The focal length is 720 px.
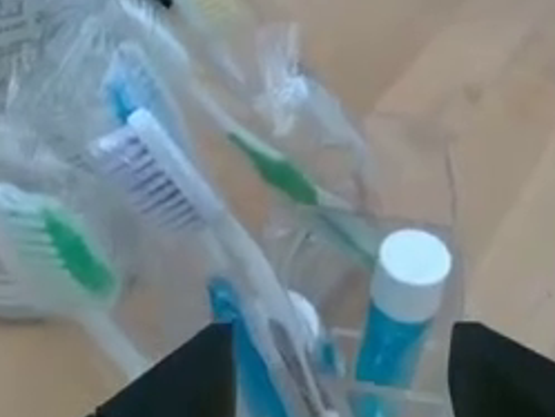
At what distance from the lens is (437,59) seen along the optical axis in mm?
446

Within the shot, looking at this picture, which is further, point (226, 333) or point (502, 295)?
point (502, 295)

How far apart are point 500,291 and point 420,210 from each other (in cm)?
5.7

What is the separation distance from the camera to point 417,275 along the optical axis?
218 mm

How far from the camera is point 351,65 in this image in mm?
439

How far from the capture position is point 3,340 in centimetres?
30.3

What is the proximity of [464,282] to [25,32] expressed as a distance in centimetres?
21.8

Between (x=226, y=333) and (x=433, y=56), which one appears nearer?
(x=226, y=333)

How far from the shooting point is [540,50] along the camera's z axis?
1.500 ft

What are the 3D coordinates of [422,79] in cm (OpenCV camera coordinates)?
(8.6, -7.7, 43.2)

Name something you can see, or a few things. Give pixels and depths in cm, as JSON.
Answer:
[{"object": "small blue tube", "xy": [386, 324], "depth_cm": 23.1}]

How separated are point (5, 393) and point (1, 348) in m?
0.021

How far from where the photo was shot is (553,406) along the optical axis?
76mm

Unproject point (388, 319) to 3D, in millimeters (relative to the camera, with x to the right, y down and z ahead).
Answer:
(35, 35, 229)

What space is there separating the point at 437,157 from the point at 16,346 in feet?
0.754

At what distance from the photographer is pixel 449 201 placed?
36.6 cm

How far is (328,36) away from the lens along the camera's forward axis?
0.458 metres

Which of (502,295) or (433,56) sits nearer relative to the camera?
(502,295)
